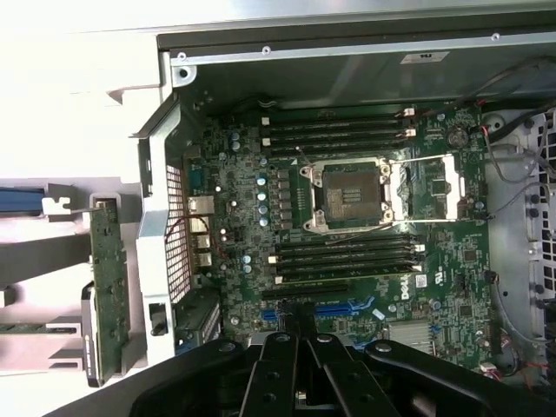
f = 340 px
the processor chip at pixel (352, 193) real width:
2.2 inches.
